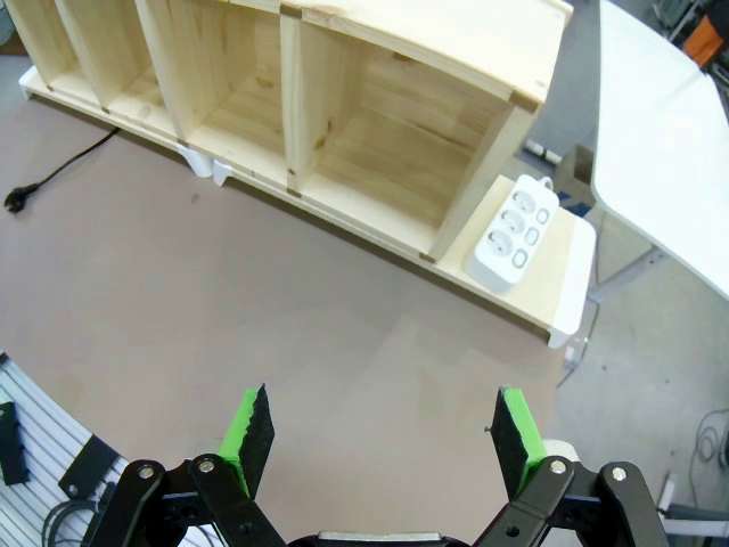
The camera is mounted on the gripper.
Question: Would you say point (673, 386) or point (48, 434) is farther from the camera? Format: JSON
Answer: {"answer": "point (673, 386)"}

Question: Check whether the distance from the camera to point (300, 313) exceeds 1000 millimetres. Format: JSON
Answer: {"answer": false}

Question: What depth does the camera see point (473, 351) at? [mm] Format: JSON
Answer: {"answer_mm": 540}

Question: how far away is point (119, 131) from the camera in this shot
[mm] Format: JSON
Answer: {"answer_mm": 595}

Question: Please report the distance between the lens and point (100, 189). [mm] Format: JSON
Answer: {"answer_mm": 553}

